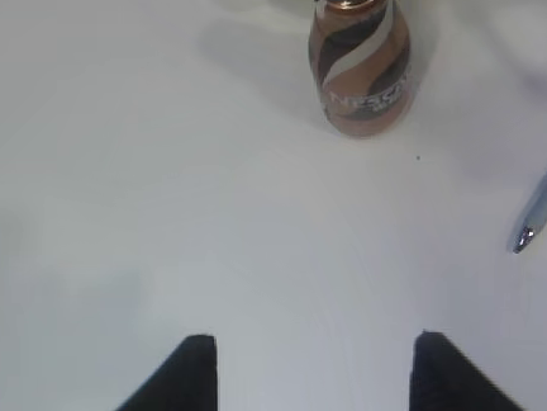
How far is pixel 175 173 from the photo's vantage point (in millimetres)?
426

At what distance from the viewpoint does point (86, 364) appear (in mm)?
404

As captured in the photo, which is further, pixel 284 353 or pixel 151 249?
pixel 151 249

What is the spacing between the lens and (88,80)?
0.46 m

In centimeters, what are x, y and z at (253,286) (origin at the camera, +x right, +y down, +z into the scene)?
(-1.2, 5.1, 39.6)

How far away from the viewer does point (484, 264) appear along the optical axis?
372mm

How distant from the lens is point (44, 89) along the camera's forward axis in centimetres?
46.3

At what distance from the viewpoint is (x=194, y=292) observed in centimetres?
40.2

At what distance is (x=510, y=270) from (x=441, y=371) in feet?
0.96

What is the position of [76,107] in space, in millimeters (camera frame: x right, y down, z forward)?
(-140, -70, 454)

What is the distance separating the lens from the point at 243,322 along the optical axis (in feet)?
1.28

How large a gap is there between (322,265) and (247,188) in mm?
73

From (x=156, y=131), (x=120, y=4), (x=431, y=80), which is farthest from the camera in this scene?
(x=120, y=4)

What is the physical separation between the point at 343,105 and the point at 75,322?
0.730ft

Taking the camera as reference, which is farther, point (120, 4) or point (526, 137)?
point (120, 4)

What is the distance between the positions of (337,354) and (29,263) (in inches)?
8.52

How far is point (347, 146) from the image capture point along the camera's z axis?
0.41m

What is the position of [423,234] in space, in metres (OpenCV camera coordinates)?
(0.093, 0.018, 0.383)

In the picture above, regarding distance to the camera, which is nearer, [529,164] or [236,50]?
[529,164]

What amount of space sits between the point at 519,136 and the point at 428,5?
11.0cm

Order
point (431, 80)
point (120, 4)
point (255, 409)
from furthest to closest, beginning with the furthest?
1. point (120, 4)
2. point (431, 80)
3. point (255, 409)

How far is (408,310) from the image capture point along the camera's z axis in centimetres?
37.3

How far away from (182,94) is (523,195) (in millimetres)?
237
